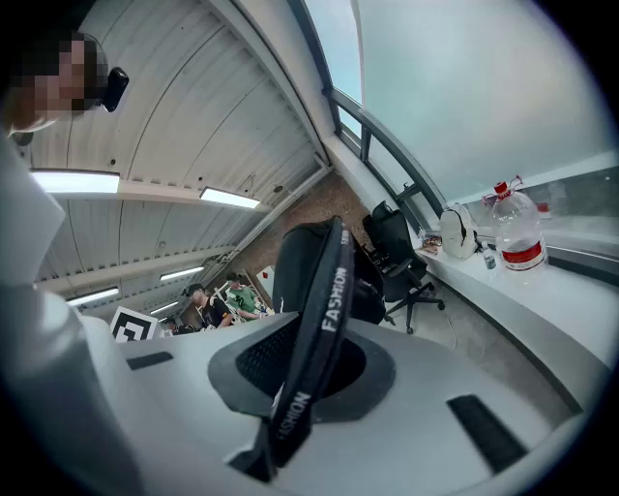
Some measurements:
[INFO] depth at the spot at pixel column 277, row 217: 3.79 m
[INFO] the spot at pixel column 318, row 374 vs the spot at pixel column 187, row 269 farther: the spot at pixel column 187, row 269
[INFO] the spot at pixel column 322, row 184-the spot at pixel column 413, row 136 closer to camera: the spot at pixel column 413, row 136
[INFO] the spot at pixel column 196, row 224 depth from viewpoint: 2.41 m
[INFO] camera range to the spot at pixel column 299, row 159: 2.76 m
